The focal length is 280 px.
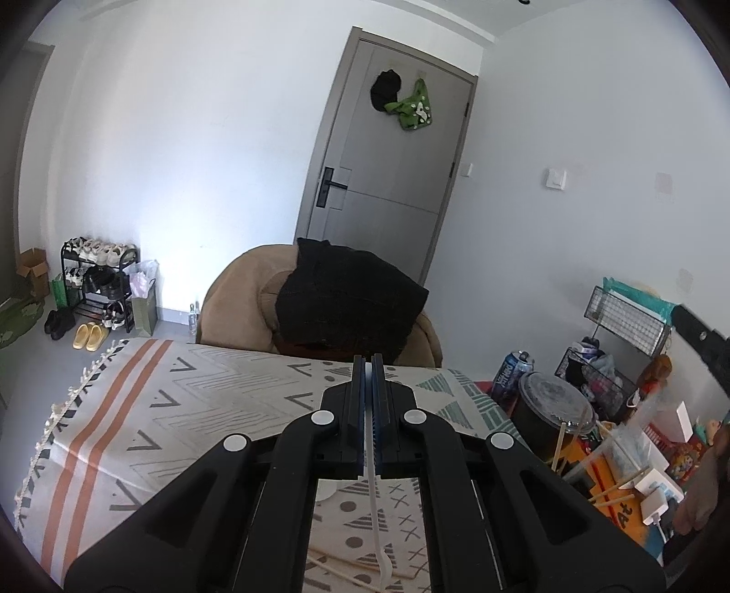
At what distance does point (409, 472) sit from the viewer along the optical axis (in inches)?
2.65

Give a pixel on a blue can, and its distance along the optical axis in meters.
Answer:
(513,369), 0.453 meters

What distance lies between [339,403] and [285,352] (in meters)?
0.470

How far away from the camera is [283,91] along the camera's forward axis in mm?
1218

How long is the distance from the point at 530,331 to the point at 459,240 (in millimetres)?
732

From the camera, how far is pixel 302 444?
2.62 inches

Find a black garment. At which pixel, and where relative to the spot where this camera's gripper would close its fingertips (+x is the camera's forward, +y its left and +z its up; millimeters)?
(346,305), offset (411, 35, 8)

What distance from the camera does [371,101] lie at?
1.339 m

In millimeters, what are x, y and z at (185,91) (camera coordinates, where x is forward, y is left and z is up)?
(1046, 1033, 1156)

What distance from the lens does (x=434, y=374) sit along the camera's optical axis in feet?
1.765

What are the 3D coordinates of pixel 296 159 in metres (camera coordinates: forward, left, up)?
(1.402, 0.376, 0.734)

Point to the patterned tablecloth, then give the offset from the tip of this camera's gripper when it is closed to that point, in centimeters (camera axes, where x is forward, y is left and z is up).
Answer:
[191,410], offset (16.6, 22.9, -12.2)

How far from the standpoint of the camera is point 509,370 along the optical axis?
46.1cm

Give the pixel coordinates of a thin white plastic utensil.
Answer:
(374, 516)

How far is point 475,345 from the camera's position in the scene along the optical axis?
127.8 cm

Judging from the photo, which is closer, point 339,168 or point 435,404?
point 435,404

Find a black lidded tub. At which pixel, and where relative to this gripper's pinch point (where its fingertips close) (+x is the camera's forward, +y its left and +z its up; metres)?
(552, 410), offset (0.195, -0.283, -0.143)

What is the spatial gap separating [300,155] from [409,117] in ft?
2.144

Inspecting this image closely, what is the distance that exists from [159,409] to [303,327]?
30.2 cm

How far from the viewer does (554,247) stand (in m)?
0.886

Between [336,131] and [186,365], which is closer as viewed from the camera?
[186,365]

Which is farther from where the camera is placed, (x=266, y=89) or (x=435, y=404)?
(x=266, y=89)
